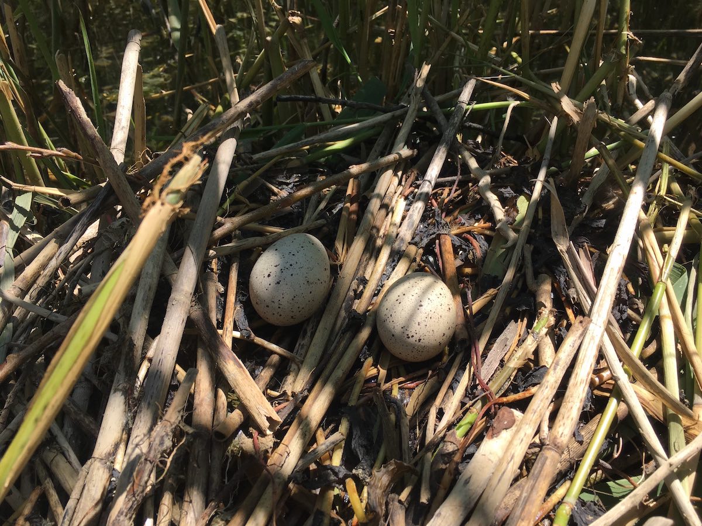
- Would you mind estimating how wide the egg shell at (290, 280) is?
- 4.2cm.
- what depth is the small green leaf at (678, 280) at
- 43.4cm.
